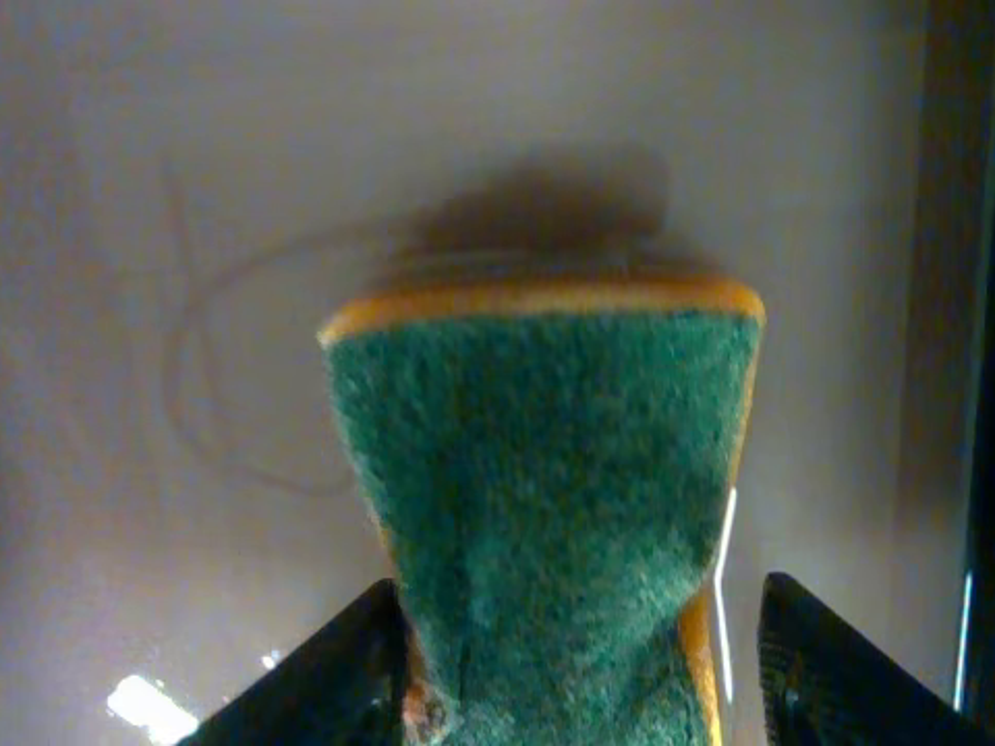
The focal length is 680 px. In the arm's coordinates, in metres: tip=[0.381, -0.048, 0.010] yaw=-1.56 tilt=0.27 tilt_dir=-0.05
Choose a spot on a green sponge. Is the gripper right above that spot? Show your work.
Green sponge: at (544, 477)
Spot straight below the gripper: (582, 612)
Gap right in the picture ≈ -0.005 m
Gap up in the picture ≈ 0.024 m
Picture right, in the arm's axes = (cos(yaw), sin(yaw)) = (cos(-1.56), sin(-1.56)) = (0.011, -1.000)
Picture up, in the arm's axes = (-sin(yaw), cos(yaw)) = (1.000, 0.011)
Move = gap right · picture right + gap up · picture up = -0.005 · (0.011, -1.000) + 0.024 · (1.000, 0.011) = (0.024, 0.005) m
Goal = tip + move = (0.381, -0.048) + (0.024, 0.005) = (0.405, -0.043) m
Length of the move = √(0.024² + 0.005²) = 0.025 m
Lined up (within 0.02 m)? 0.025 ≥ 0.02, so no
